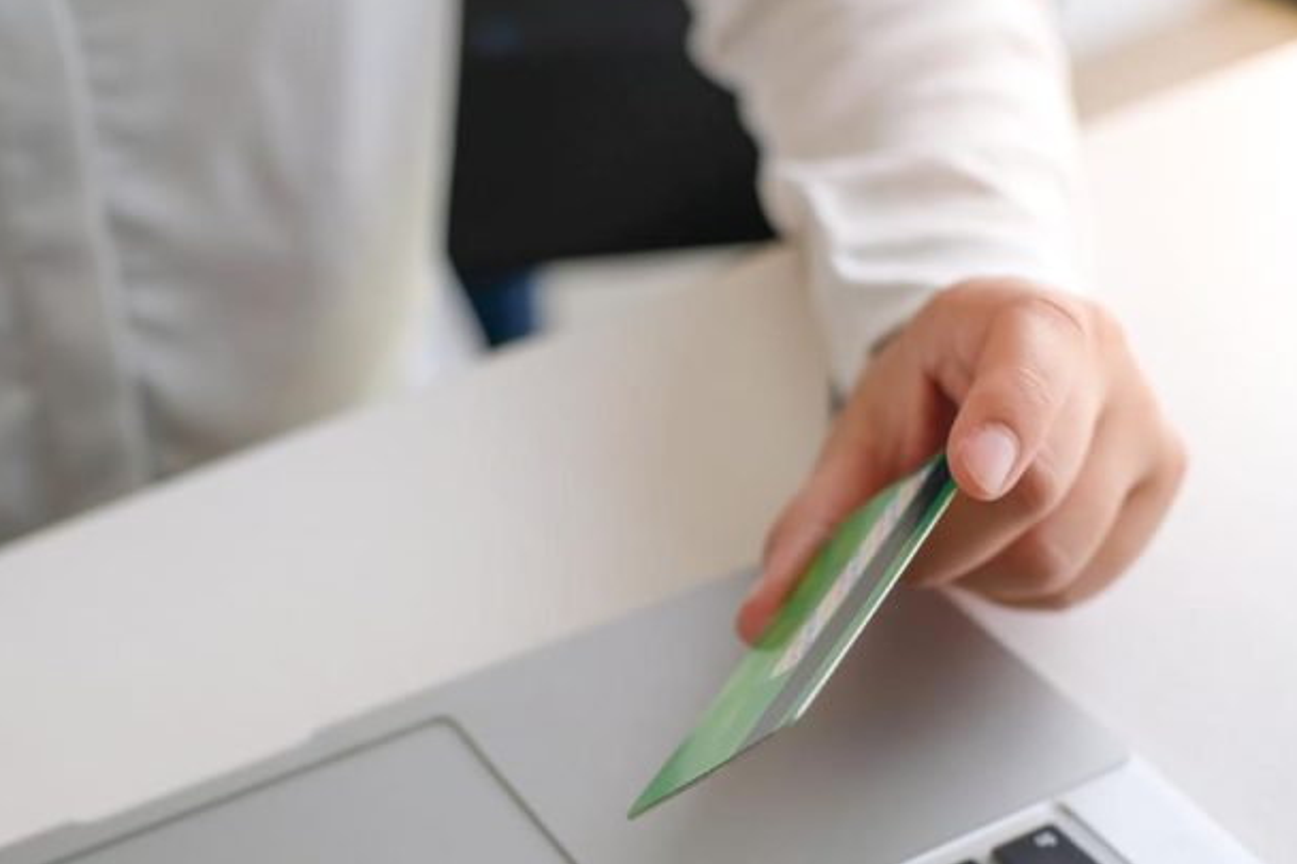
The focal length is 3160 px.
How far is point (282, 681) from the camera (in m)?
0.638
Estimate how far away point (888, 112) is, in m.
0.725
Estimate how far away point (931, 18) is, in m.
0.729
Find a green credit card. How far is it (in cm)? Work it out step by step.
Position in the image: (811, 630)
Edge pixels: (632, 818), (941, 455)
Apparent size = sqrt((941 - 632)**2 + (818 - 455)**2) = 477 px
Physical size ~ 8.6 cm
Depth = focal length * physical size / apparent size = 3160 * 8.6 / 477 = 57.0 cm
